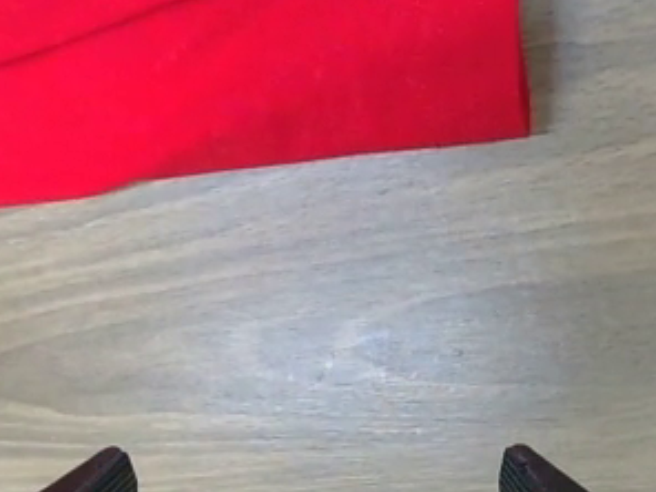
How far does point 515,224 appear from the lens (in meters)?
0.226

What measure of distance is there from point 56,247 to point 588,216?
165 millimetres

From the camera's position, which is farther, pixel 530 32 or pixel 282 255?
pixel 282 255

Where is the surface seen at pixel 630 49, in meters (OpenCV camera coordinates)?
(0.070, -0.045, 0.207)

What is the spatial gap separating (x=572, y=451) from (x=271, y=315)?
3.73 inches

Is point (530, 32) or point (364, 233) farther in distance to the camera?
point (364, 233)

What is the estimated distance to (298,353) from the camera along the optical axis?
10.18 inches

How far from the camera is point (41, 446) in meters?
0.307

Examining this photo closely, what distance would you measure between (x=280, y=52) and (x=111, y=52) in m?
0.052

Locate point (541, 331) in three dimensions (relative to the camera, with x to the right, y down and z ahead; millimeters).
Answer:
(57, 23, 229)

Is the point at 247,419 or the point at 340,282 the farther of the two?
the point at 247,419

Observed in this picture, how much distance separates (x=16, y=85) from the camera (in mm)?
270

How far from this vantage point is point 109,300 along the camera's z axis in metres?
0.280

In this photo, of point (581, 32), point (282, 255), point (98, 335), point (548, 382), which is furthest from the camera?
point (98, 335)

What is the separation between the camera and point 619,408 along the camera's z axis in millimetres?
226

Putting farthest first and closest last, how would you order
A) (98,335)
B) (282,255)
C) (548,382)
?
(98,335) → (282,255) → (548,382)

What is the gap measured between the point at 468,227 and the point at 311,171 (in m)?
0.046

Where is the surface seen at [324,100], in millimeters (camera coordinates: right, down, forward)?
(-1, -38, 235)

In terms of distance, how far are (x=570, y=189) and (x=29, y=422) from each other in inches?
7.98

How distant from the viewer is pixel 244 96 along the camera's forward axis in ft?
0.798

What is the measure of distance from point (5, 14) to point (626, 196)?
0.600ft

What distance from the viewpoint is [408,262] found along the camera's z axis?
0.239 m

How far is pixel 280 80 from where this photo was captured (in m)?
0.239
